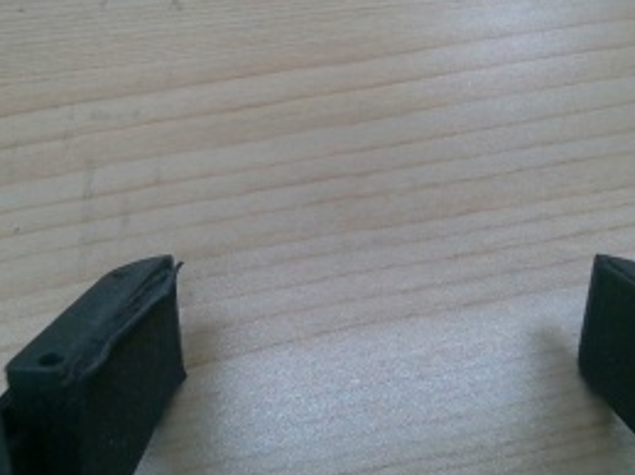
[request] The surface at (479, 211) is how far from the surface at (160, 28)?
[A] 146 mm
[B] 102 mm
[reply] [B] 102 mm
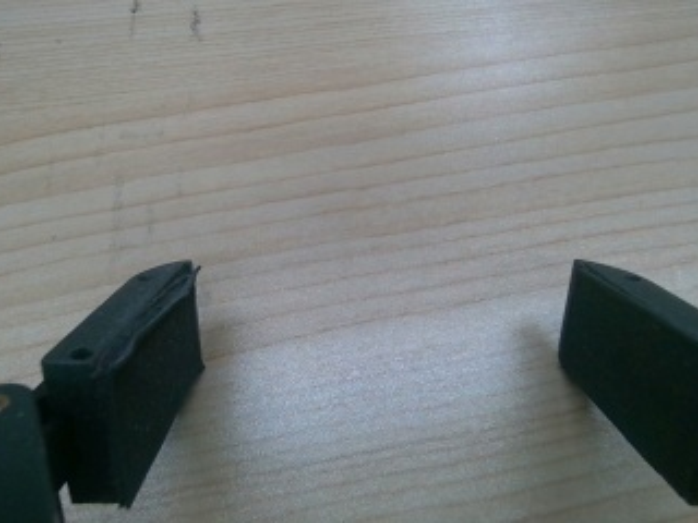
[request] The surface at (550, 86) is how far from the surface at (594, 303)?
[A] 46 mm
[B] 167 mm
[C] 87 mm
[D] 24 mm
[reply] [C] 87 mm
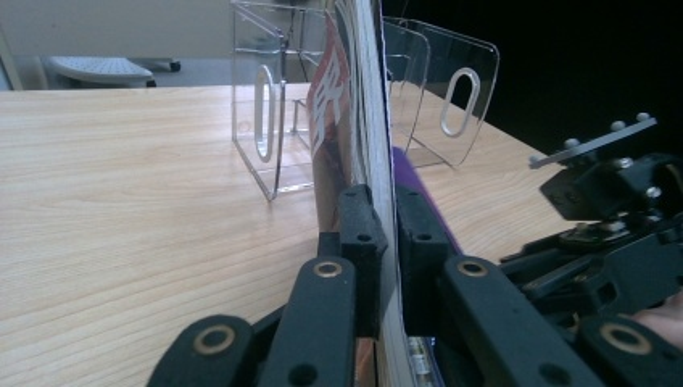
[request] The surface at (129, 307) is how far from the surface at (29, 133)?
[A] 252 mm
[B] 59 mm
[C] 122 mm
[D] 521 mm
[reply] [A] 252 mm
